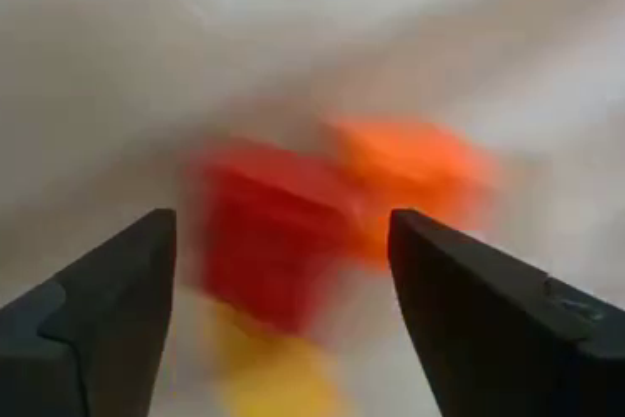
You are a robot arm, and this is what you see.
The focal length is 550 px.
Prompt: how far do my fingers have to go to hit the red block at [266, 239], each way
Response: left by 0.2 cm, down by 1.9 cm, forward by 2.9 cm

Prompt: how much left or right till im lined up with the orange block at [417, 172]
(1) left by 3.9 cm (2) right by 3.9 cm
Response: 2

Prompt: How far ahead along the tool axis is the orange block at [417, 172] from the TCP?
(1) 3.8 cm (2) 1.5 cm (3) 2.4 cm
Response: 1

